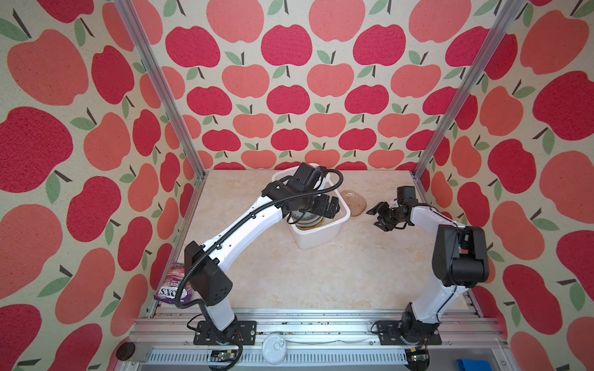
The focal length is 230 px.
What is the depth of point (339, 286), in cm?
85.5
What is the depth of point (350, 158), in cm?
120.4
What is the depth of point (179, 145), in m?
1.075
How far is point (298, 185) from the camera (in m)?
0.581
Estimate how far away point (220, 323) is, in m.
0.615
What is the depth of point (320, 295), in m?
0.838
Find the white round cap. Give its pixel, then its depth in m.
(274, 346), 0.682 m
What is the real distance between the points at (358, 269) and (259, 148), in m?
0.733
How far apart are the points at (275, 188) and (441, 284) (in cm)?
45.4
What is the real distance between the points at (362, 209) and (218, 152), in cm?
77.3
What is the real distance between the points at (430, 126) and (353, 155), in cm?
36.7
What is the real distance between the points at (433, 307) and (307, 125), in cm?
83.9
